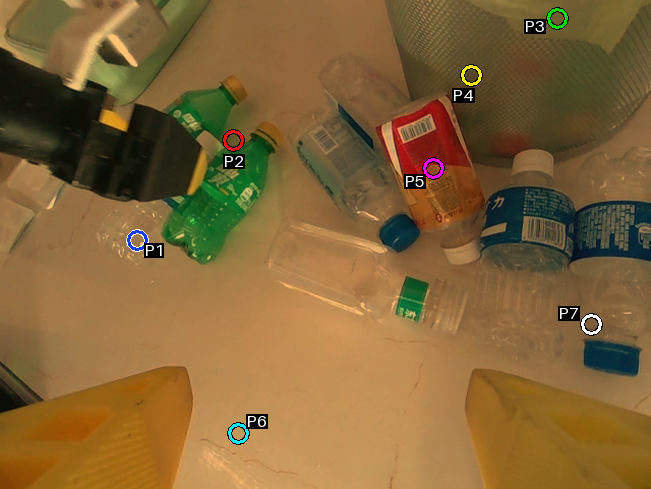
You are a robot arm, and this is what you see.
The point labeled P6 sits 350 millimeters from the camera.
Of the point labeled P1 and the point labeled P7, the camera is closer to the point labeled P7.
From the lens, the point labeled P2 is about 482 millimeters away.
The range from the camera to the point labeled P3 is 197 millimeters.
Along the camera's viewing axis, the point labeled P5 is 289 millimeters out.
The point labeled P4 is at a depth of 273 millimeters.
